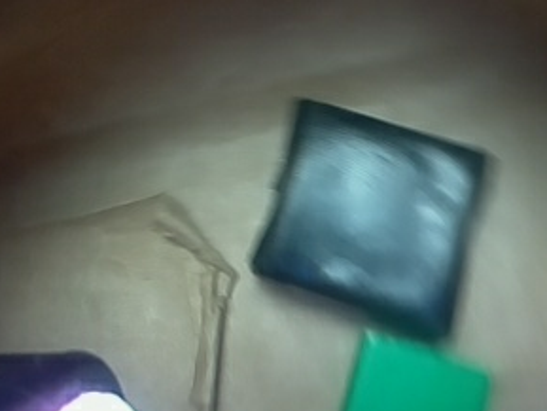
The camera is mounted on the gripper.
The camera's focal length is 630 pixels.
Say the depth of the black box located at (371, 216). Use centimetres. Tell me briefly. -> The black box located at (371, 216) lies at roughly 13.6 cm from the camera.
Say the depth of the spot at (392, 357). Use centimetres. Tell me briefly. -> The spot at (392, 357) lies at roughly 13.4 cm from the camera.
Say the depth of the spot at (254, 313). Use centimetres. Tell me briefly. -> The spot at (254, 313) lies at roughly 15.2 cm from the camera.
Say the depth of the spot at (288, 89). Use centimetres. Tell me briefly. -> The spot at (288, 89) lies at roughly 15.9 cm from the camera.
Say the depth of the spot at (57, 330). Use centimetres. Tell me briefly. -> The spot at (57, 330) lies at roughly 15.5 cm from the camera.
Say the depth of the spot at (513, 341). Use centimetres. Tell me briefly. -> The spot at (513, 341) lies at roughly 14.5 cm from the camera.
